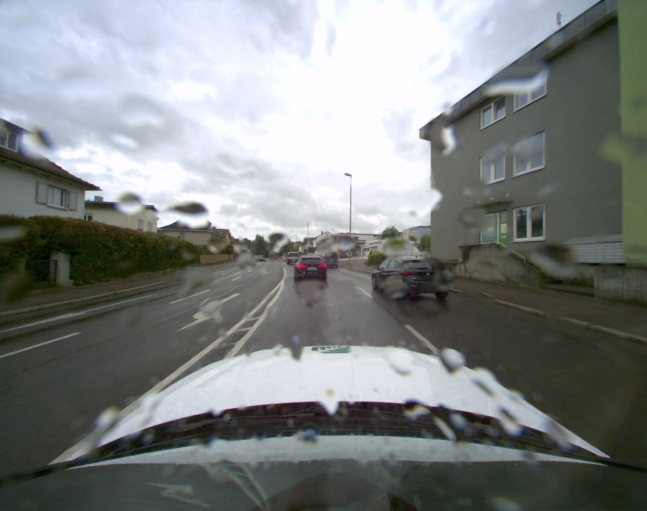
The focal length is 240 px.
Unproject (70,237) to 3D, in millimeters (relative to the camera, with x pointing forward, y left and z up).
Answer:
(10075, 10734, 666)

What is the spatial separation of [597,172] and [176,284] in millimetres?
18673

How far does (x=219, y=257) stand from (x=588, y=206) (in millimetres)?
35973

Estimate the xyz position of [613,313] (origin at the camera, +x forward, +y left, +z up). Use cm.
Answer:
(544, -642, -132)

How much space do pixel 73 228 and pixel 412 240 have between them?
50.8 m

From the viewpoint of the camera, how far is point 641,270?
20.5 ft

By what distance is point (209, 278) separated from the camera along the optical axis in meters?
15.1

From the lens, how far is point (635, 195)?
21.6 ft

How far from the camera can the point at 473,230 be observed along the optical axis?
14.1 m

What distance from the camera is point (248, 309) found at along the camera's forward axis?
6.57m

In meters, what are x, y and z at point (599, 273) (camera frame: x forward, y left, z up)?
(7.19, -8.05, -0.58)

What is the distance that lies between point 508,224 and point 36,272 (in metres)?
21.4

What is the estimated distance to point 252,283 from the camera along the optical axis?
12.5 meters

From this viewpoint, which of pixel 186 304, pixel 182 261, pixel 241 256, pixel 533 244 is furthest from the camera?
pixel 241 256

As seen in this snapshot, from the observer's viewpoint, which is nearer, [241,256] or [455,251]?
[455,251]

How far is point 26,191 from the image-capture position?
552 inches

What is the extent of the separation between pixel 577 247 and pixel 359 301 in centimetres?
891

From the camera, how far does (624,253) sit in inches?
266

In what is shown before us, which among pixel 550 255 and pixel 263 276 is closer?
pixel 550 255

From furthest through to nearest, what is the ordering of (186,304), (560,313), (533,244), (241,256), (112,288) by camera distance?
(241,256) → (533,244) → (112,288) → (186,304) → (560,313)

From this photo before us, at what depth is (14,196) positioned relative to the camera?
13.4 meters

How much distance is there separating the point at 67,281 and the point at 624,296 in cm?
1952

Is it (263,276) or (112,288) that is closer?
(112,288)
